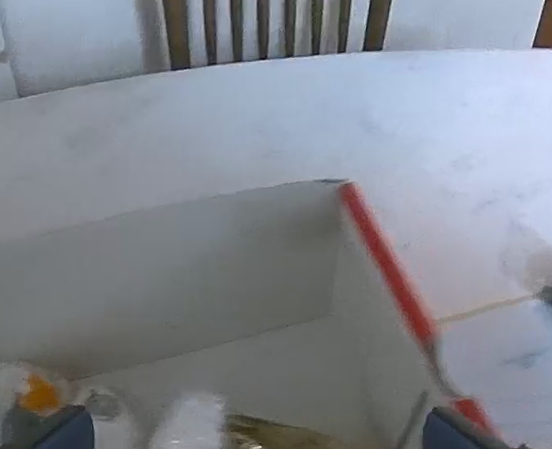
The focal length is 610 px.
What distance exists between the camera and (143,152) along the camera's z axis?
45.8cm

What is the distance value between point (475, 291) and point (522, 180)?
131mm

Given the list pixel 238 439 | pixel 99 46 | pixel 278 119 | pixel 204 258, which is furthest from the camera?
pixel 99 46

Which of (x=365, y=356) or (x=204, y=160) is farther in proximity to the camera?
(x=204, y=160)

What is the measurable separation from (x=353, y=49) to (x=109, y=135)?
83.6 centimetres

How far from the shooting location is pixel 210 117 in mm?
491

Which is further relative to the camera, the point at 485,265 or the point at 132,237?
the point at 485,265

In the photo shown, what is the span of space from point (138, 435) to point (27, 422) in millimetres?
56

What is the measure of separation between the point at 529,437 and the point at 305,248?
166 millimetres

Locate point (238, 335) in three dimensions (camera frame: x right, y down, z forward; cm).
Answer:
(-2.1, 6.3, 34.0)

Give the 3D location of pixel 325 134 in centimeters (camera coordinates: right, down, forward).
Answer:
(3.9, -7.2, 48.1)

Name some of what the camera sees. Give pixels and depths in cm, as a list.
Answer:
- cardboard box (113, 272): 27.7 cm
- white plush (186, 444): 25.8 cm

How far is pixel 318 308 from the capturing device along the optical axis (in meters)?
0.344

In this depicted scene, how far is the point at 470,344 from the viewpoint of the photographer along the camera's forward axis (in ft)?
1.147

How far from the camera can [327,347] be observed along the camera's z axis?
1.117 feet

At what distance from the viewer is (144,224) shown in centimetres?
26.5

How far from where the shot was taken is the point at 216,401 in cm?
27.1

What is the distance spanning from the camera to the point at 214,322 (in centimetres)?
32.3
